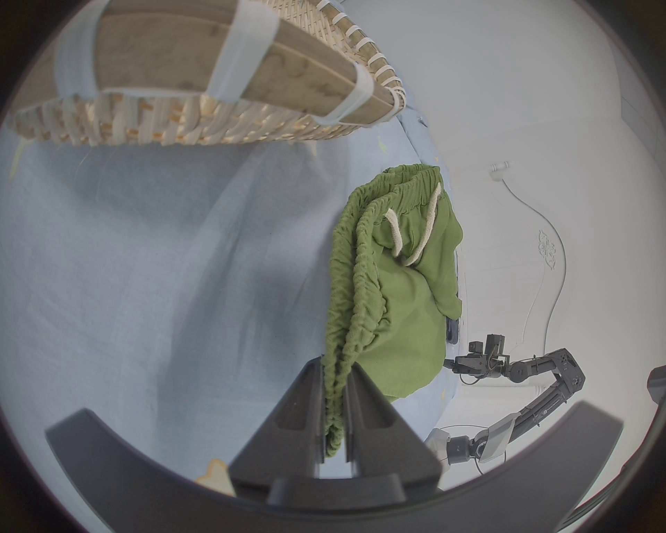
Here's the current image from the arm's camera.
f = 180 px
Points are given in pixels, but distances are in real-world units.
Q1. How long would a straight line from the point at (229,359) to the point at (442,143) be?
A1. 2055 millimeters

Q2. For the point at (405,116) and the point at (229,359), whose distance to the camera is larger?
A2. the point at (405,116)

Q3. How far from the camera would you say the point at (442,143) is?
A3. 1331 millimeters

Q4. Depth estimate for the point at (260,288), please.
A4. 95 millimeters

